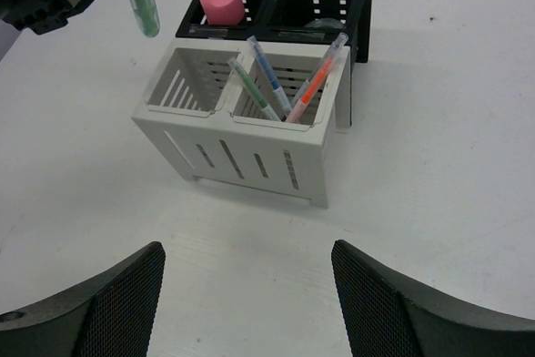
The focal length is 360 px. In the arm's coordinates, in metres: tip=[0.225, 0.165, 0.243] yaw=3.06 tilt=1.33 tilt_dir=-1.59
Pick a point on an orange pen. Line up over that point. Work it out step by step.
Orange pen: pixel (314, 85)
Spot straight below the gripper: (312, 316)
Error right in the picture ~ 0.029 m
Error up in the picture ~ 0.181 m
Picture right, in the arm's axes = (cos(yaw), sin(yaw)) = (cos(3.06), sin(3.06)) = (-0.997, 0.082)
Picture up, in the arm's axes = (-sin(yaw), cos(yaw)) = (-0.082, -0.997)
Move = error right * picture right + error up * picture up = 0.029 * (-0.997, 0.082) + 0.181 * (-0.082, -0.997) = (-0.044, -0.178) m
Target = tip + move = (0.225, 0.165) + (-0.044, -0.178) = (0.181, -0.013) m
Length of the move = sqrt((-0.044)**2 + (-0.178)**2) = 0.183 m
Lined up already (within 0.02 m)? 0.183 >= 0.02, so no
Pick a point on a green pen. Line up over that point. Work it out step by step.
Green pen: pixel (253, 89)
Spot straight below the gripper: (312, 316)
Error right in the picture ~ -0.024 m
Error up in the picture ~ 0.182 m
Picture right, in the arm's axes = (cos(yaw), sin(yaw)) = (cos(3.06), sin(3.06)) = (-0.997, 0.082)
Picture up, in the arm's axes = (-sin(yaw), cos(yaw)) = (-0.082, -0.997)
Move = error right * picture right + error up * picture up = -0.024 * (-0.997, 0.082) + 0.182 * (-0.082, -0.997) = (0.009, -0.183) m
Target = tip + move = (0.225, 0.165) + (0.009, -0.183) = (0.234, -0.018) m
Length of the move = sqrt(0.009**2 + (-0.183)**2) = 0.183 m
Lined up already (within 0.02 m)? 0.183 >= 0.02, so no
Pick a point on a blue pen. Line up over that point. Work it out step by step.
Blue pen: pixel (268, 73)
Spot straight below the gripper: (312, 316)
Error right in the picture ~ -0.011 m
Error up in the picture ~ 0.206 m
Picture right, in the arm's axes = (cos(yaw), sin(yaw)) = (cos(3.06), sin(3.06)) = (-0.997, 0.082)
Picture up, in the arm's axes = (-sin(yaw), cos(yaw)) = (-0.082, -0.997)
Move = error right * picture right + error up * picture up = -0.011 * (-0.997, 0.082) + 0.206 * (-0.082, -0.997) = (-0.006, -0.206) m
Target = tip + move = (0.225, 0.165) + (-0.006, -0.206) = (0.219, -0.041) m
Length of the move = sqrt((-0.006)**2 + (-0.206)**2) = 0.206 m
Lined up already (within 0.02 m)? 0.206 >= 0.02, so no
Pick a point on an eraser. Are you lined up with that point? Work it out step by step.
Eraser: pixel (222, 1)
Spot straight below the gripper: (312, 316)
Error right in the picture ~ -0.050 m
Error up in the picture ~ 0.285 m
Picture right, in the arm's axes = (cos(yaw), sin(yaw)) = (cos(3.06), sin(3.06)) = (-0.997, 0.082)
Picture up, in the arm's axes = (-sin(yaw), cos(yaw)) = (-0.082, -0.997)
Move = error right * picture right + error up * picture up = -0.050 * (-0.997, 0.082) + 0.285 * (-0.082, -0.997) = (0.026, -0.288) m
Target = tip + move = (0.225, 0.165) + (0.026, -0.288) = (0.251, -0.123) m
Length of the move = sqrt(0.026**2 + (-0.288)**2) = 0.289 m
Lined up (within 0.02 m)? 0.289 >= 0.02, so no
